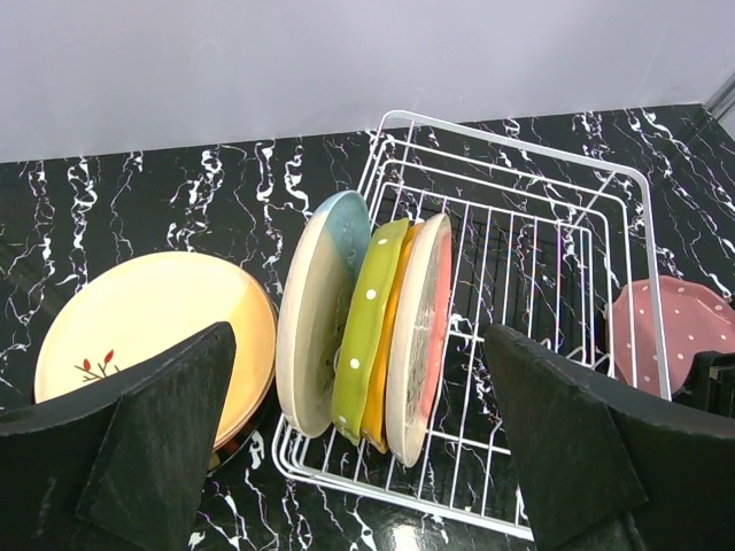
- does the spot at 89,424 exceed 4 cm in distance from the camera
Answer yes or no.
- yes
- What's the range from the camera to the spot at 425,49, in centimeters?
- around 56.2 cm
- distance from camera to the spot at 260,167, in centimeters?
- around 60.0 cm
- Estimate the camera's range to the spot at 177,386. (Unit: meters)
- around 0.101 m
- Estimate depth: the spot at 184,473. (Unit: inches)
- around 4.2 in
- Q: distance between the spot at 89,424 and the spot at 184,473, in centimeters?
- around 4.3 cm
